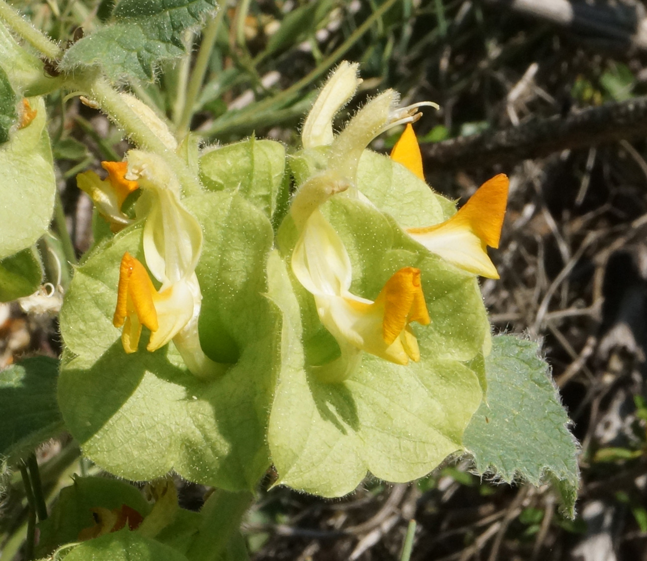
viewer distance to the small green leaf in background at [523, 423] (cm)	15.8
the spot at pixel [92, 444] camera distance (cm)	13.0
the green bract at [379, 389] range from camera (cm)	13.6
